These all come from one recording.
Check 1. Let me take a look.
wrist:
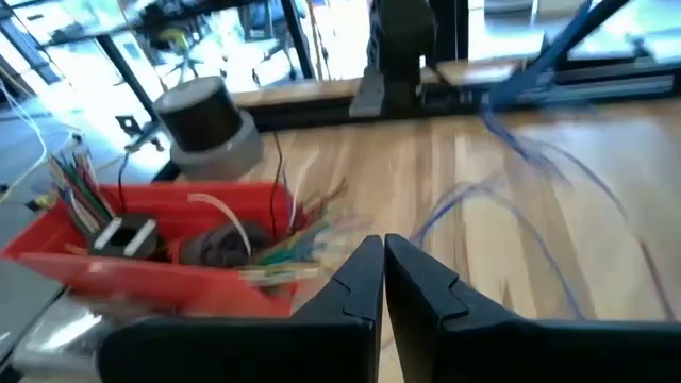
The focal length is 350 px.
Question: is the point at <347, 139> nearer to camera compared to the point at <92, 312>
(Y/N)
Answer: N

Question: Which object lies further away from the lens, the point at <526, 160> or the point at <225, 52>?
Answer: The point at <225, 52> is further away.

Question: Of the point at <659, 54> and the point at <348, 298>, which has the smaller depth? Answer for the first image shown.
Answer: Pretty sure it's the point at <348, 298>.

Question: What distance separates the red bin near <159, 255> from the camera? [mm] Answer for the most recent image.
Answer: I'd say 375mm.

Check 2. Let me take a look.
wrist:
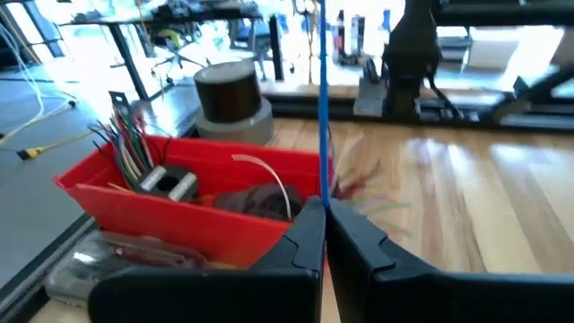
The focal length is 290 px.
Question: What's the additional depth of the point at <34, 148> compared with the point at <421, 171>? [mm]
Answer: The point at <34, 148> is farther by 1496mm.

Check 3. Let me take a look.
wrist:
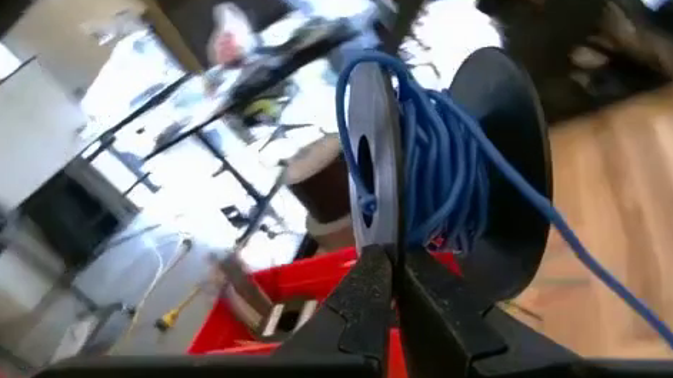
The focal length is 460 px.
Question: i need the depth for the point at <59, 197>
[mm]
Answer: Its depth is about 3882mm.

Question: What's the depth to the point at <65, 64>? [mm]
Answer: Estimated at 3820mm.

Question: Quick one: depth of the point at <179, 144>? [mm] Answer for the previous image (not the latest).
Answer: I'd estimate 340mm.

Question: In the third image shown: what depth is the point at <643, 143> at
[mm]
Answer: 459mm from the camera.

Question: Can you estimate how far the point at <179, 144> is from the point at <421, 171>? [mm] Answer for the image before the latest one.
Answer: Just about 292mm.

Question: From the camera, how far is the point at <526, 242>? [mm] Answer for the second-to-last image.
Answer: It's roughly 268mm from the lens.

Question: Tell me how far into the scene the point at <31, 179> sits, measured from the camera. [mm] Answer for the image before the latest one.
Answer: Roughly 1626mm.

